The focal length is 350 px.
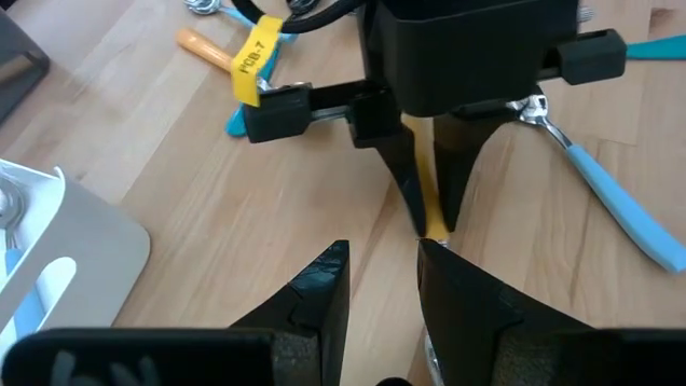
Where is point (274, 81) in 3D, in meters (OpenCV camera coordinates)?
(-0.057, -0.092, 0.290)

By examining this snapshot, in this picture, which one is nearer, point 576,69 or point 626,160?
point 576,69

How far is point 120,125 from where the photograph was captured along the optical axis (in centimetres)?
29.4

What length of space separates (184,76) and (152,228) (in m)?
0.143

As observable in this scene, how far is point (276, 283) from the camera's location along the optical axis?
0.216 meters

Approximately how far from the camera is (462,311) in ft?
0.233

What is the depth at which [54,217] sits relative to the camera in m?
0.165

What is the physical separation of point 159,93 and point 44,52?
0.524ft

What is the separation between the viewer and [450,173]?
194 millimetres

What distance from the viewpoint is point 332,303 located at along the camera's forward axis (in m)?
0.069

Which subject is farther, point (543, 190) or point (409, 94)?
point (543, 190)

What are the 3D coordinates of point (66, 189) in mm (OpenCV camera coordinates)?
(-136, -2, 171)

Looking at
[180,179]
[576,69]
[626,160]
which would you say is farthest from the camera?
[180,179]

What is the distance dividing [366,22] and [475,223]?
0.132m

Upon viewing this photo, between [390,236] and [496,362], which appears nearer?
[496,362]

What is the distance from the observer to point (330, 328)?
6.7cm

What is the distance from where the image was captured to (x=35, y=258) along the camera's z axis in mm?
162

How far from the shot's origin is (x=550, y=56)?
0.535 ft

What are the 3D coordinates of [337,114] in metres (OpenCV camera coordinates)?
(-0.003, -0.041, 0.183)

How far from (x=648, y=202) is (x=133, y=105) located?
0.386 meters

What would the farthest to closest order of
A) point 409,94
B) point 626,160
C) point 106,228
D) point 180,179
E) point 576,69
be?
point 180,179
point 626,160
point 106,228
point 576,69
point 409,94

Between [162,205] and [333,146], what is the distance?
0.431ft

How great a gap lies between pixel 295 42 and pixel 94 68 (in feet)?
0.644
